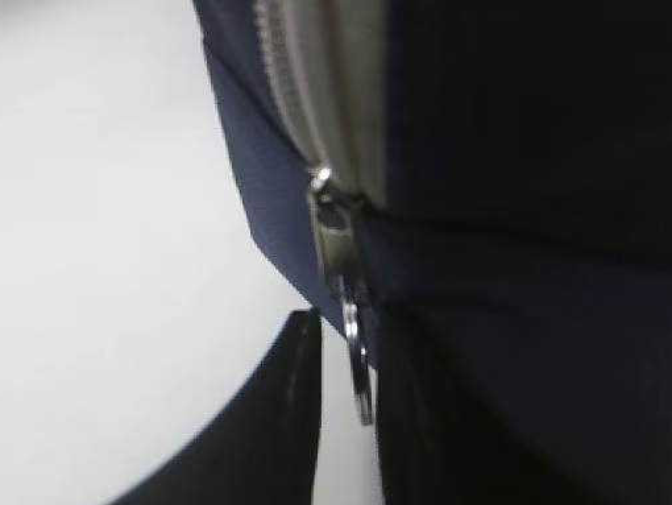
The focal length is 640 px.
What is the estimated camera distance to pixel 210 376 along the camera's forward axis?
20.3 centimetres

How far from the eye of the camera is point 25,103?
0.314 m

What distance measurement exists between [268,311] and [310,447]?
116mm

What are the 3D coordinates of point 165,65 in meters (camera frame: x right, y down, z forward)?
(-0.083, -0.092, 0.315)

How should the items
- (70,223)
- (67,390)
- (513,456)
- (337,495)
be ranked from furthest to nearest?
(70,223) > (67,390) > (337,495) > (513,456)

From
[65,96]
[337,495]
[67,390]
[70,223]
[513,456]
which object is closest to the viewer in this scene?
[513,456]

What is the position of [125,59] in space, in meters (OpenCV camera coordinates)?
(-0.105, -0.096, 0.324)

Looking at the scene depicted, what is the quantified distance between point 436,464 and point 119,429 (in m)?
0.148

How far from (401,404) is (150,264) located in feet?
0.543

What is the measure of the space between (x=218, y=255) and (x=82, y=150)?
96mm

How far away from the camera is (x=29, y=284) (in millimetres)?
240

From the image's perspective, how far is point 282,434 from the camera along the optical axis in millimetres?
79

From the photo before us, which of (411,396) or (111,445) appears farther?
(111,445)

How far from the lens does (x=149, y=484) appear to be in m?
0.070

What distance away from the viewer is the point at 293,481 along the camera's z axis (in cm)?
7.4

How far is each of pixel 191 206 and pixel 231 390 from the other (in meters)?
0.083

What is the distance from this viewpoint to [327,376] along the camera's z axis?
0.639ft

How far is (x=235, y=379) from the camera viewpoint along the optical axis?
0.200m

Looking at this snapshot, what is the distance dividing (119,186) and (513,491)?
23.1 centimetres

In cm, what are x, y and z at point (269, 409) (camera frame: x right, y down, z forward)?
(-0.9, 2.0, 8.5)

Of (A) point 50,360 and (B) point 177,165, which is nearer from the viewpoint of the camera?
(A) point 50,360

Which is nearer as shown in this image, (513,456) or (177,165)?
(513,456)

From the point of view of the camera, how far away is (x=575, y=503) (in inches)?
2.55
